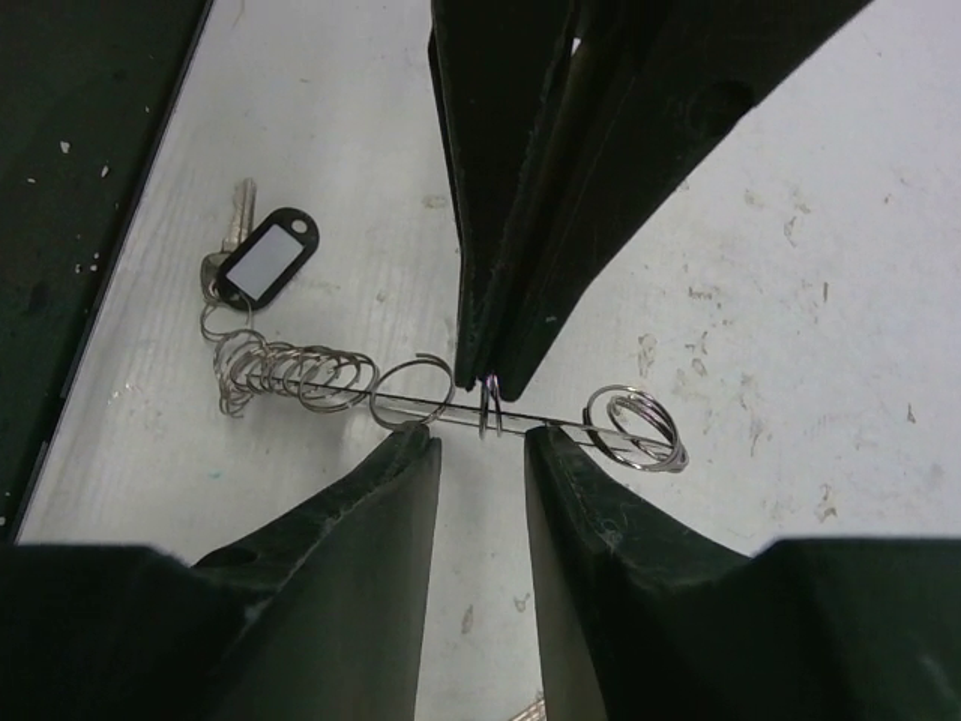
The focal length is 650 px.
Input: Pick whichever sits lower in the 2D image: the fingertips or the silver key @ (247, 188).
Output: the fingertips
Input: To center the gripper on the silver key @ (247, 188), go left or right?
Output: left
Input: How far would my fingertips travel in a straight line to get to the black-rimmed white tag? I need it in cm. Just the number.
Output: 14.5
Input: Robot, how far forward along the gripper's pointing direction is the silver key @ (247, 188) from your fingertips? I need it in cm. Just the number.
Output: 13.3
